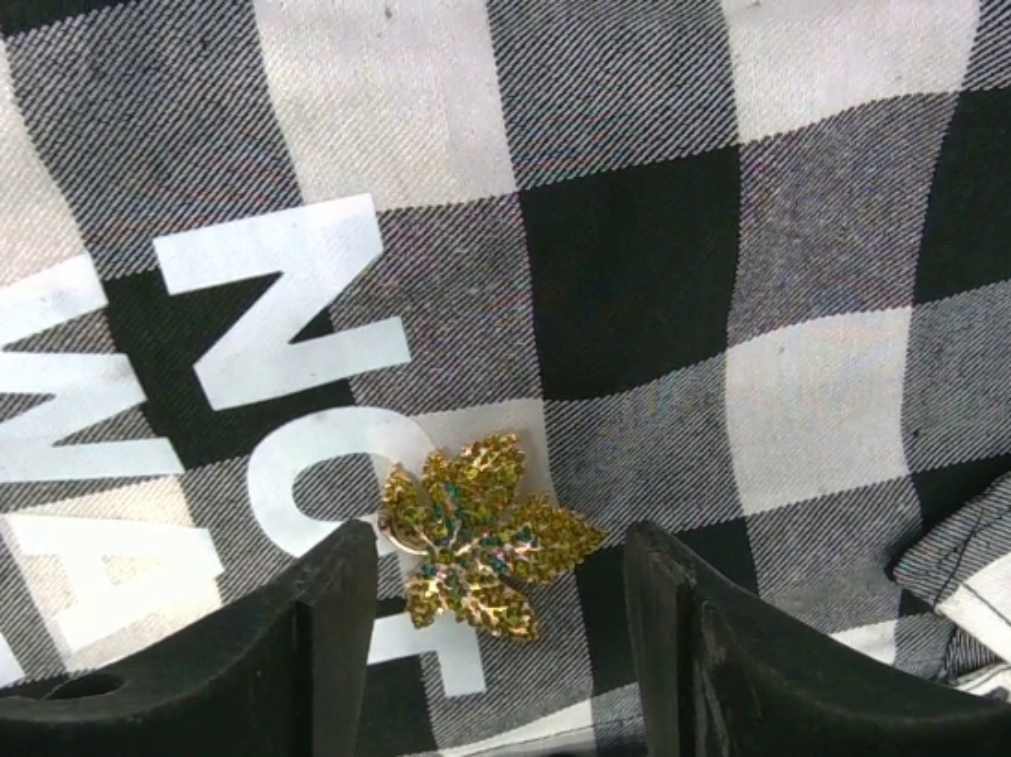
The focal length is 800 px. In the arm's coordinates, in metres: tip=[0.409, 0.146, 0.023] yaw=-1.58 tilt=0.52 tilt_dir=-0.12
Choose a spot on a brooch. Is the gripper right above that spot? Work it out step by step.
Brooch: pixel (496, 542)
Where the gripper would land: (499, 534)
Offset right in the picture ~ -0.001 m
Offset up in the picture ~ -0.002 m
Picture right, in the arm's axes = (cos(yaw), sin(yaw)) = (cos(-1.58), sin(-1.58)) = (-0.009, -1.000)
Picture up, in the arm's axes = (-sin(yaw), cos(yaw)) = (1.000, -0.009)
Move = offset right * picture right + offset up * picture up = -0.001 * (-0.009, -1.000) + (-0.002) * (1.000, -0.009) = (-0.002, 0.001) m
Goal = tip + move = (0.409, 0.146) + (-0.002, 0.001) = (0.407, 0.147) m
Length of the move = sqrt((-0.002)**2 + 0.001**2) = 0.002 m
Lined up (within 0.02 m)? 0.002 < 0.02, so yes
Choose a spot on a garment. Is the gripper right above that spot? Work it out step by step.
Garment: pixel (164, 256)
Where the gripper would land: (499, 534)
Offset right in the picture ~ -0.054 m
Offset up in the picture ~ 0.052 m
Picture right, in the arm's axes = (cos(yaw), sin(yaw)) = (cos(-1.58), sin(-1.58)) = (-0.009, -1.000)
Picture up, in the arm's axes = (-sin(yaw), cos(yaw)) = (1.000, -0.009)
Move = offset right * picture right + offset up * picture up = -0.054 * (-0.009, -1.000) + 0.052 * (1.000, -0.009) = (0.052, 0.054) m
Goal = tip + move = (0.409, 0.146) + (0.052, 0.054) = (0.461, 0.200) m
Length of the move = sqrt(0.052**2 + 0.054**2) = 0.075 m
Lined up (within 0.02 m)? 0.075 >= 0.02, so no
